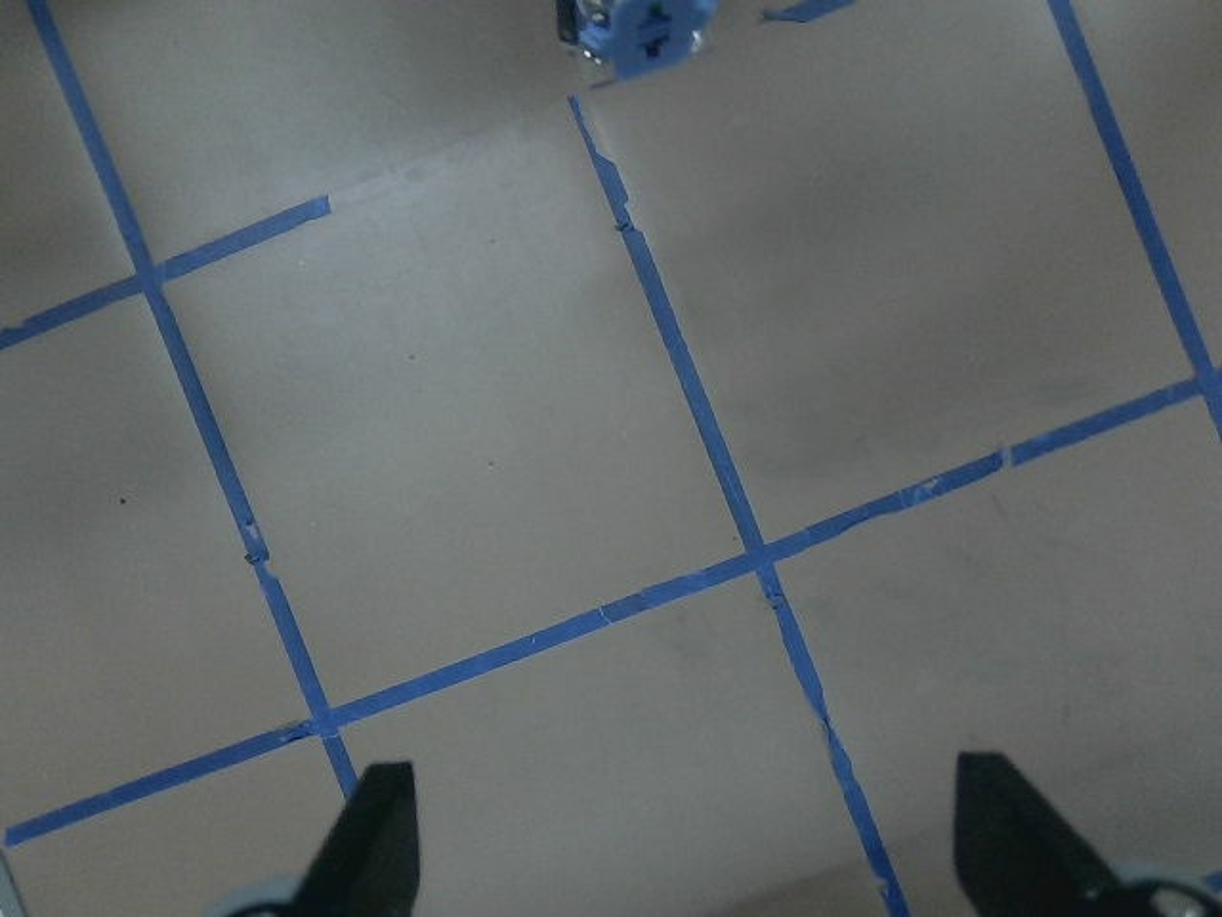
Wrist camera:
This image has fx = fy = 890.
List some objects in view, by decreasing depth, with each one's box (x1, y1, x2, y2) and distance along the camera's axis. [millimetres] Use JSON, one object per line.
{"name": "blue tape", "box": [6, 724, 311, 846], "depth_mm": 462}
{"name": "blue tape", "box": [0, 277, 141, 350], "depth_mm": 460}
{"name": "blue tape", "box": [157, 195, 330, 283], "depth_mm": 454}
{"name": "blue tape", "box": [764, 451, 1004, 562], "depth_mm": 449}
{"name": "blue tape", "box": [1010, 380, 1201, 466], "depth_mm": 443}

